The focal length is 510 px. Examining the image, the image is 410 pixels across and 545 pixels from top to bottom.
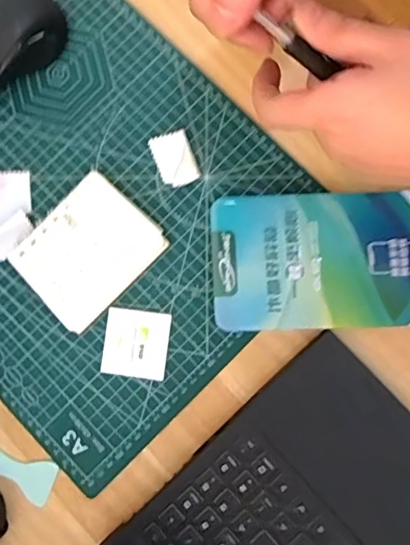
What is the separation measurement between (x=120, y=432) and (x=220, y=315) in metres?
0.119

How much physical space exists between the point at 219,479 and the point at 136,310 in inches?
5.38

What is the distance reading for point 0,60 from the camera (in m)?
0.369

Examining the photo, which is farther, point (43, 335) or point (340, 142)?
point (43, 335)

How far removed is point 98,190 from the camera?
1.293 feet

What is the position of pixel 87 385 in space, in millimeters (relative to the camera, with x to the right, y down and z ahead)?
(-93, 87, 408)

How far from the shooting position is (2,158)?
40.4 cm

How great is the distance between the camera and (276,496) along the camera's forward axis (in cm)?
39.7

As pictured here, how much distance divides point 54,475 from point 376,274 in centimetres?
28.8

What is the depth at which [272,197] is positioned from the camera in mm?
387

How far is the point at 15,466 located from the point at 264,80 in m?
0.341

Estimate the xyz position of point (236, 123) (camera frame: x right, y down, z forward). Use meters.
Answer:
(0.025, -0.121, 0.404)

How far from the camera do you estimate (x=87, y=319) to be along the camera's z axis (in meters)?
0.403

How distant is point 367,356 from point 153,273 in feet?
0.597

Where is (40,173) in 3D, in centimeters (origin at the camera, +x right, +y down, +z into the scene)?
(-13.5, -8.2, 40.4)

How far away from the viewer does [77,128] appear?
1.329 ft

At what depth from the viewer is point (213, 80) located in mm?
404

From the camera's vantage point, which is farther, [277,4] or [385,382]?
[385,382]

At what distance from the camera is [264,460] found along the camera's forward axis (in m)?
0.397

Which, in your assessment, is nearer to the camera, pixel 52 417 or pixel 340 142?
pixel 340 142

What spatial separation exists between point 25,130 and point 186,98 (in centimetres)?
13.7
